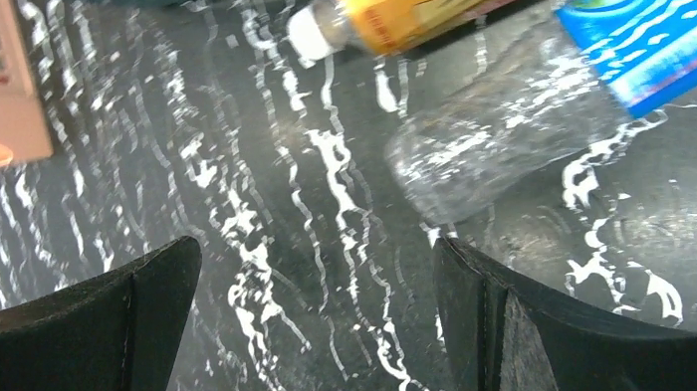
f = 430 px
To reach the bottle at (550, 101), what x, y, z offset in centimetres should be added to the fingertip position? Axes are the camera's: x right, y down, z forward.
(9.8, -5.7, 3.3)
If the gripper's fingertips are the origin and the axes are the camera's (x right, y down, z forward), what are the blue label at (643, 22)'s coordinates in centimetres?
(12.2, -8.2, 1.0)
